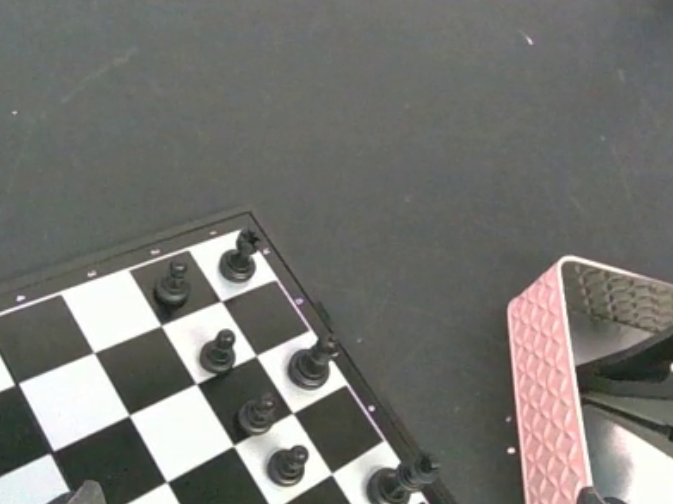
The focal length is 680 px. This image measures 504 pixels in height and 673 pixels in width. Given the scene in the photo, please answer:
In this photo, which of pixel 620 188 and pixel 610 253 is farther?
pixel 620 188

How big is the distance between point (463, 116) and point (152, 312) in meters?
0.29

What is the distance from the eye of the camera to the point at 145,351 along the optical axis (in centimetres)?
28.9

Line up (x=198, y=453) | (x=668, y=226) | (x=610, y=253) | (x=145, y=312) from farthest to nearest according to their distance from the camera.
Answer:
(x=668, y=226) > (x=610, y=253) > (x=145, y=312) > (x=198, y=453)

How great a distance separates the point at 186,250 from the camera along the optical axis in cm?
32.8

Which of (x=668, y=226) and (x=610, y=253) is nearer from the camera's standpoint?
(x=610, y=253)

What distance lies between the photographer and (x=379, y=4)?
1.766 feet

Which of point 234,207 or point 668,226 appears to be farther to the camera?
point 668,226

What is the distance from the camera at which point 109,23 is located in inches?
16.49

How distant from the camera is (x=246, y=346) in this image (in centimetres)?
30.9

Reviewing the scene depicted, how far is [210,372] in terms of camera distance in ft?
0.96

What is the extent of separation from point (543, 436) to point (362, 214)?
0.531 ft

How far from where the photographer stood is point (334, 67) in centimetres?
47.4

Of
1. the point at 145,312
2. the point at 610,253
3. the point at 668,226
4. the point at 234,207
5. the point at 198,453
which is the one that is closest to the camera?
the point at 198,453

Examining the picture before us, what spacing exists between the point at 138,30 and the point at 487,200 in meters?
0.25

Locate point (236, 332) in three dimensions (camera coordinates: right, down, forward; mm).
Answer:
(-46, 38, 311)

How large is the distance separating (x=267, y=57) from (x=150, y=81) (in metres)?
0.09

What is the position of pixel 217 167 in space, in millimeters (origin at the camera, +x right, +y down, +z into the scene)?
(-67, -47, 384)

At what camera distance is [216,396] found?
28.9 centimetres

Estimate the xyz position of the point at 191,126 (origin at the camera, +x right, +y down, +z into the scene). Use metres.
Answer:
(-0.083, -0.072, 0.395)

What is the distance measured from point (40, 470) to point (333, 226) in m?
0.20

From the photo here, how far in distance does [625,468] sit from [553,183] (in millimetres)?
211

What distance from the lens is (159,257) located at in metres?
0.32
